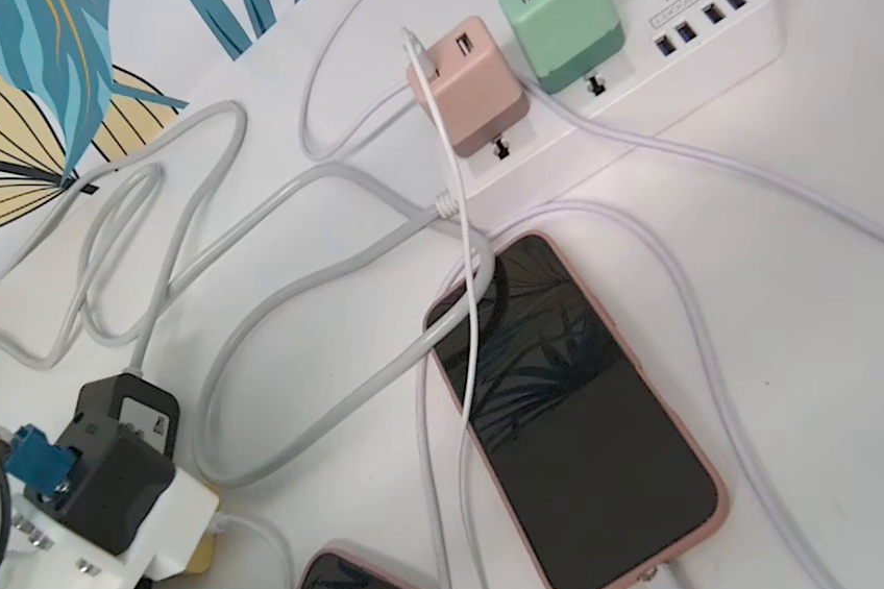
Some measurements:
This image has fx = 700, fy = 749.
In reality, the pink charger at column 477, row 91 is 0.033 m wide.
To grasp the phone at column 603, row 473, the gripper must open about 0.071 m.
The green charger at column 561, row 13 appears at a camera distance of 0.297 m.
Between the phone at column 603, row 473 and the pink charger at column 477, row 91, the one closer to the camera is the phone.
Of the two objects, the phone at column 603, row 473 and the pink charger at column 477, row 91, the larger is the phone.
